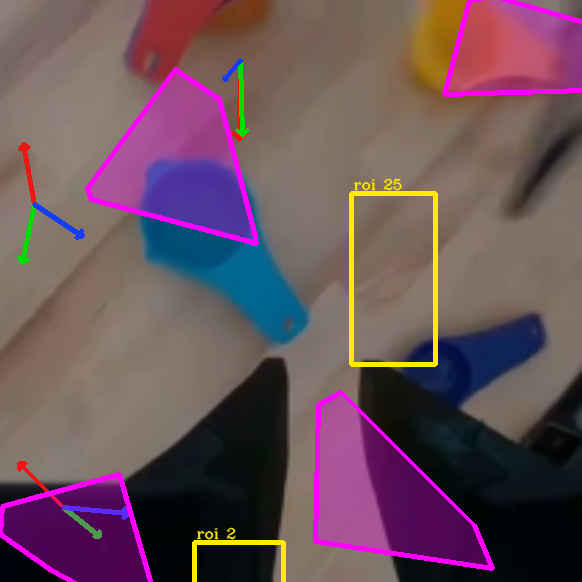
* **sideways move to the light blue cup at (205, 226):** left 62 mm
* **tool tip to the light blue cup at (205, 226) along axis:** 246 mm
